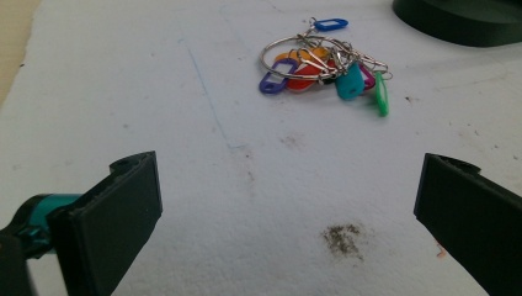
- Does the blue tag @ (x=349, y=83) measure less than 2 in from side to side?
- yes
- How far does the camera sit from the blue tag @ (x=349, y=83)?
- about 23 cm
